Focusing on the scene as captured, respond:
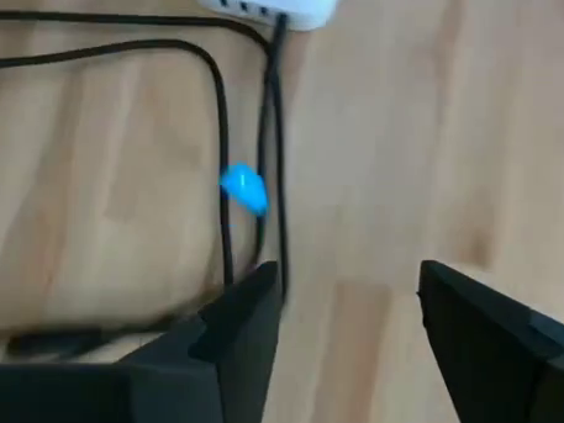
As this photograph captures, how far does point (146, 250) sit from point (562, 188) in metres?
0.242

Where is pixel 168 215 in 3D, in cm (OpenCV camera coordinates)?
(-6.1, 0.2, 22.3)

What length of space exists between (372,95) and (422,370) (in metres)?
0.159

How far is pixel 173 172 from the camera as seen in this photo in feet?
0.735

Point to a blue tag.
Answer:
(244,189)

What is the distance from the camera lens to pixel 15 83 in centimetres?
22.7

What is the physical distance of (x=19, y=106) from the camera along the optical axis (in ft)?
0.741

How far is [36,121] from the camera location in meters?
0.225

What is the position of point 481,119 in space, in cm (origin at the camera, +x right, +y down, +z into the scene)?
(11.8, -5.5, 22.7)

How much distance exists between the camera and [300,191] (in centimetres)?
22.4

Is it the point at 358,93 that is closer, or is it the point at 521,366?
the point at 521,366

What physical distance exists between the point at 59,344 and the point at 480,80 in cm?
27.6

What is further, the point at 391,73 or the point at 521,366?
the point at 391,73

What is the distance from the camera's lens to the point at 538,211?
22.3 centimetres

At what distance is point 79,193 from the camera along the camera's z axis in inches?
8.78

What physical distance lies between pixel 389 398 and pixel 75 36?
265mm

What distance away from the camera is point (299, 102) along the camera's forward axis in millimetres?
227
